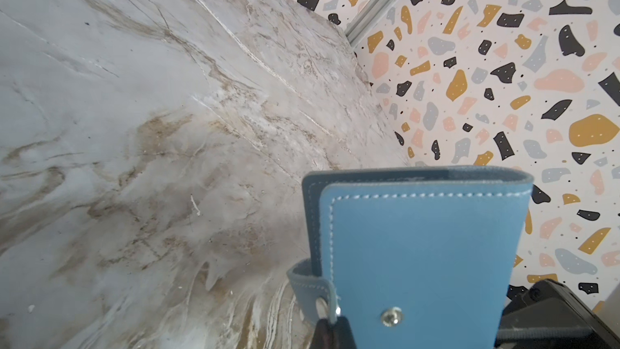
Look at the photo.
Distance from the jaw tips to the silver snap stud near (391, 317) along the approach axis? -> approx. 1.0 cm
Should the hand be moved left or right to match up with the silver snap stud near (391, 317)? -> right
